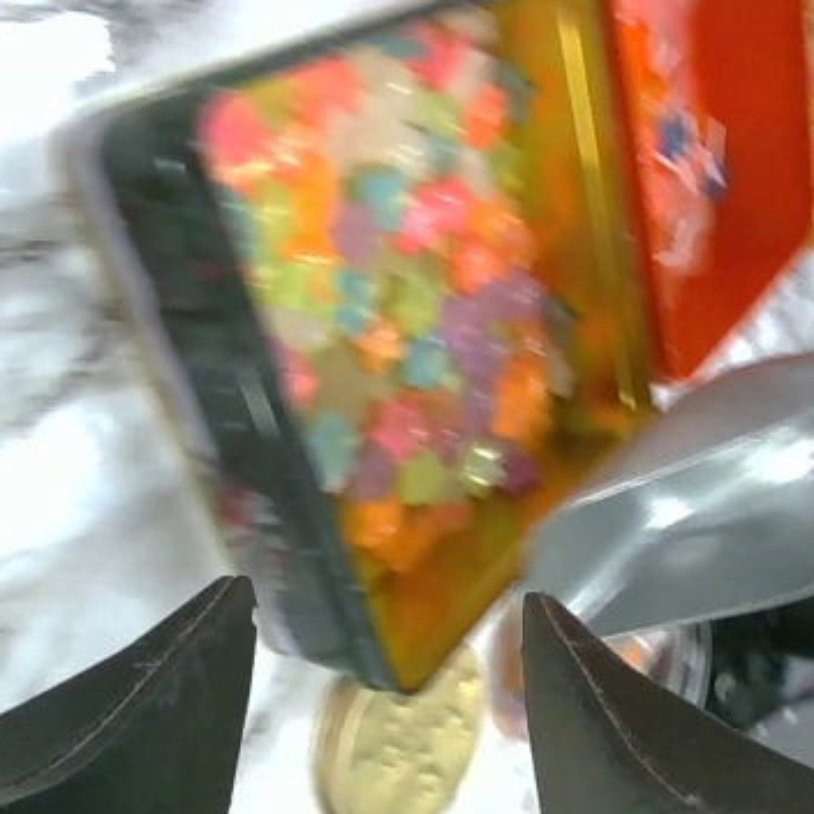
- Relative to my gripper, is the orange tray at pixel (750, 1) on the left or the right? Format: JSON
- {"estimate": "right"}
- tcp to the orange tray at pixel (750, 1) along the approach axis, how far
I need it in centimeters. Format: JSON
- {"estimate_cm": 37.0}
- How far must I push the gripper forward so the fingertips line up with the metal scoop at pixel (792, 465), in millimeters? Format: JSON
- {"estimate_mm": 96}
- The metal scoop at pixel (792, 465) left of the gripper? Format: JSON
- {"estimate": false}
